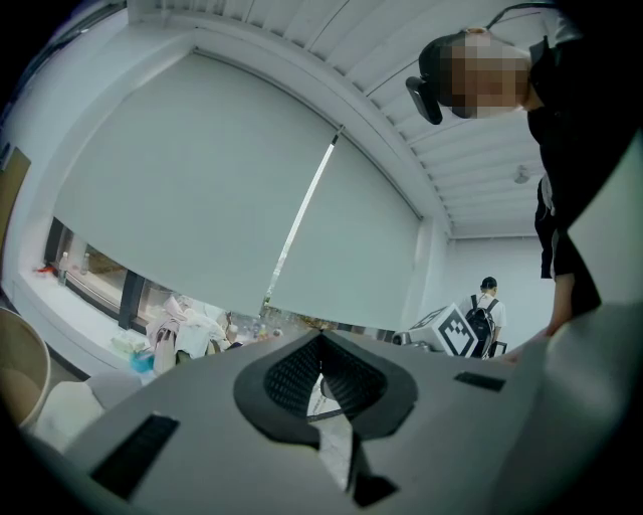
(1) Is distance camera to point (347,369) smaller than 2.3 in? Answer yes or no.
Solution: No.
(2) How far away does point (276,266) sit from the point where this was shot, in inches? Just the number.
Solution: 39.1
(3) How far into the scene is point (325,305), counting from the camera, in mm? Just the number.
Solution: 1184
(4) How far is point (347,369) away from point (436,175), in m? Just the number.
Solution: 2.565
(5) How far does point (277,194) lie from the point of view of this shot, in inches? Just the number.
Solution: 39.5
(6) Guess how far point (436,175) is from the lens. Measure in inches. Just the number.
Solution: 66.2
